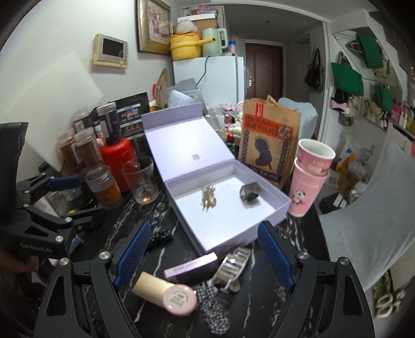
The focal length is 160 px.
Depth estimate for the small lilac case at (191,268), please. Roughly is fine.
0.23 m

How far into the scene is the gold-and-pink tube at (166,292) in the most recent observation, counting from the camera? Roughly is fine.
0.18 m

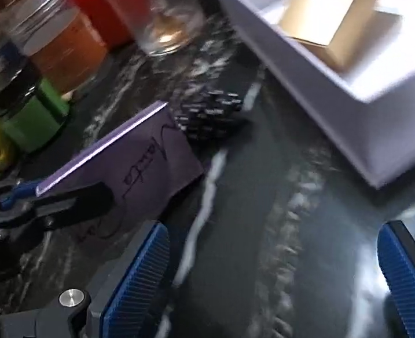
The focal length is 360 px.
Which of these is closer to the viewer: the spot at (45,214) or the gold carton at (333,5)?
the spot at (45,214)

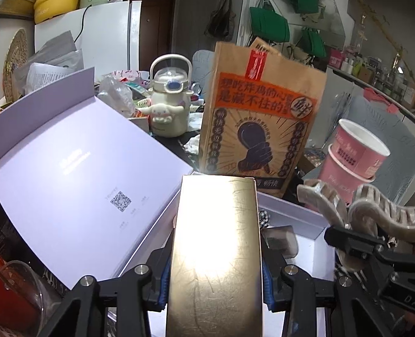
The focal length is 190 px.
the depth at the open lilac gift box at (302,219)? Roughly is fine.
0.25 m

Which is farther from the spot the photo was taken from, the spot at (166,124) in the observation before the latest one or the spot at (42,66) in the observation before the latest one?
the spot at (42,66) in the observation before the latest one

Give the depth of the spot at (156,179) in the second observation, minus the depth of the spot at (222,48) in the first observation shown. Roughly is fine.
-0.67 m

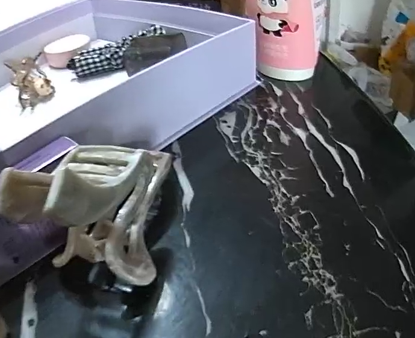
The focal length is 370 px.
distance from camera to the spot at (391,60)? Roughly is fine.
1.83 m

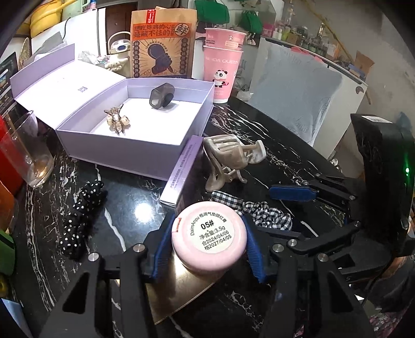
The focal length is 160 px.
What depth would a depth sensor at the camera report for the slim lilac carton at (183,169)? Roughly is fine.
0.14 m

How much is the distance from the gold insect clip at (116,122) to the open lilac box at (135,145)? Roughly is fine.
0.13 m

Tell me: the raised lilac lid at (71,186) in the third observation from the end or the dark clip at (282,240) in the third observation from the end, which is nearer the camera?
the raised lilac lid

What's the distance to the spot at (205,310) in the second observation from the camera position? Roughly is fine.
0.17 m

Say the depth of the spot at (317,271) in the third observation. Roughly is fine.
0.20 m

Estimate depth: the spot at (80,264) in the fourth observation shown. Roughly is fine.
0.18 m

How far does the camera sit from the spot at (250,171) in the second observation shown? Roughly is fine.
0.21 m

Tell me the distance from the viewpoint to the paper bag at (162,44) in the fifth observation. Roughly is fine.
0.27 m

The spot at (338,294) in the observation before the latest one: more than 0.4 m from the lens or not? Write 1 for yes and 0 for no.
0

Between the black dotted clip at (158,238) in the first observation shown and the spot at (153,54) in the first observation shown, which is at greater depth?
the spot at (153,54) in the first observation shown

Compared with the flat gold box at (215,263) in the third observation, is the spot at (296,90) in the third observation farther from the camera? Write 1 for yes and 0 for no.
1

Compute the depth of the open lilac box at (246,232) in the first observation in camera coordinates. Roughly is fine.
0.28 m

